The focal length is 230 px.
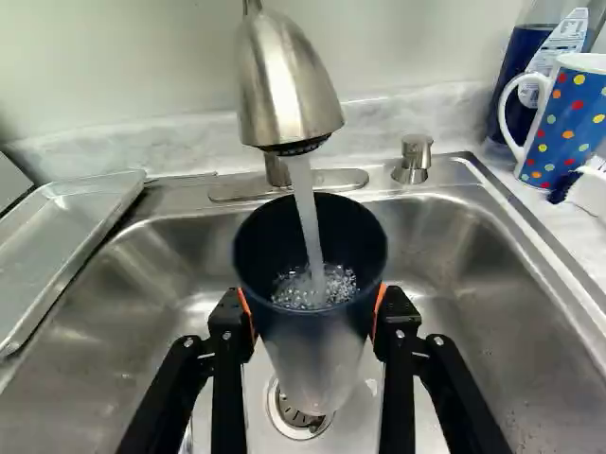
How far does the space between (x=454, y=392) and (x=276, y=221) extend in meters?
0.119

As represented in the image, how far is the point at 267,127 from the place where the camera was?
99 millimetres

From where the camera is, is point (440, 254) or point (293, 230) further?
point (440, 254)

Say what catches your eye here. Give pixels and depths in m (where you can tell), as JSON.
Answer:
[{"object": "stainless steel sink", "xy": [142, 284], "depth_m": 0.373}, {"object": "shallow silver metal tray", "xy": [66, 232]}, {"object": "brushed metal faucet", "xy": [284, 85], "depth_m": 0.098}, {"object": "round drain", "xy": [292, 414]}]

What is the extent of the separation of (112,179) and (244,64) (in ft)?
1.515

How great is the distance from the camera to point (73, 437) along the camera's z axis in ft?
0.802

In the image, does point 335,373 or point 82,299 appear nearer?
point 335,373

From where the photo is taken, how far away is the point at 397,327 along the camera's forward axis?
12.5 centimetres

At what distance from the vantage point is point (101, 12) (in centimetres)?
28.9

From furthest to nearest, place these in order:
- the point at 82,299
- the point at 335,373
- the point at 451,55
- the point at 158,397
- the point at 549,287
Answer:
the point at 451,55, the point at 82,299, the point at 549,287, the point at 335,373, the point at 158,397

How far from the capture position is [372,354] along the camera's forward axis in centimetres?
37.2

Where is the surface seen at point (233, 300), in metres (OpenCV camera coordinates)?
(-0.047, 0.038, 0.134)

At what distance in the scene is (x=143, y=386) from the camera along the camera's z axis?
13.71 inches

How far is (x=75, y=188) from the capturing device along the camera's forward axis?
0.426m

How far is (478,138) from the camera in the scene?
0.389 m

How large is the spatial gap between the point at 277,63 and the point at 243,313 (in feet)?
0.416

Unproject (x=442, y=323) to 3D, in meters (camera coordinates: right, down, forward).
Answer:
(0.214, 0.144, 0.373)

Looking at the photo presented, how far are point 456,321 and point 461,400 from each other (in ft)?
1.063
